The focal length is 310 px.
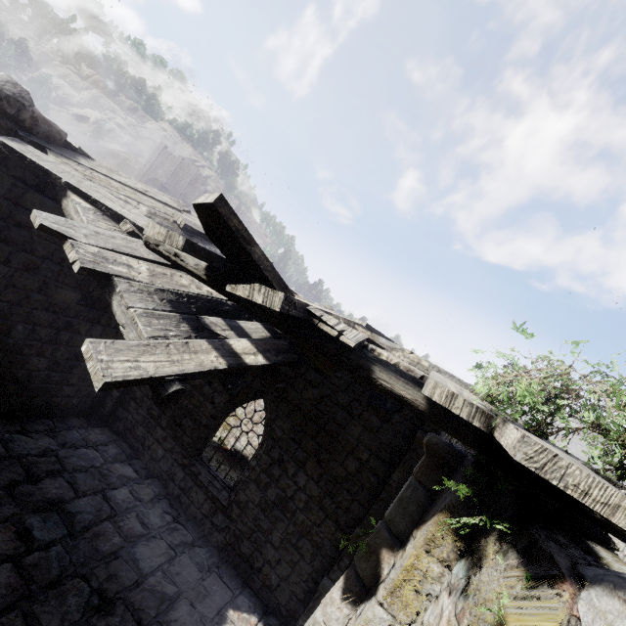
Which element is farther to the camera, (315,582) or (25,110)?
(315,582)

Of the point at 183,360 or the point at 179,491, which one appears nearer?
the point at 183,360

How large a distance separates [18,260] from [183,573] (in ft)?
26.6

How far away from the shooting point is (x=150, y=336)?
393 cm

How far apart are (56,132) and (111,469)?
8.61m

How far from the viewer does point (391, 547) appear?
144 inches

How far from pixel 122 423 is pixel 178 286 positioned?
7.99 metres

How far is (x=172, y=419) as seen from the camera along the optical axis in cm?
1027

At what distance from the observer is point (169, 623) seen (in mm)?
6457

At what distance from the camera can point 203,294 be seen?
5.75 m

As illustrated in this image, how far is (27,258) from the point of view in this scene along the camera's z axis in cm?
674

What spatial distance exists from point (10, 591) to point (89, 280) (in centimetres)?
627

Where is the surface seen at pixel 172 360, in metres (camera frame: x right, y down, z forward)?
(-1.72, 0.58, 3.84)

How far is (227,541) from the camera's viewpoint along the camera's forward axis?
351 inches

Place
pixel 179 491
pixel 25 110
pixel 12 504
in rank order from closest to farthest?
pixel 25 110
pixel 12 504
pixel 179 491

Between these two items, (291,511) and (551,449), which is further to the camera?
(291,511)

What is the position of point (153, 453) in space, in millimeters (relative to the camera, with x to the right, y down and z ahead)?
(-5181, 4547, 10141)

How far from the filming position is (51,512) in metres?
6.97

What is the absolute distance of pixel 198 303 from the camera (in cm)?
539

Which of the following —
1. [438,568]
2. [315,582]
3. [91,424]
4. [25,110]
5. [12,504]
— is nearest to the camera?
[438,568]

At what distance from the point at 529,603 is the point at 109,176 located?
881 cm

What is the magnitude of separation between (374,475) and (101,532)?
663cm

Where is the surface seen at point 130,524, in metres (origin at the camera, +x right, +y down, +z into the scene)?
(-4.60, 5.34, 7.89)
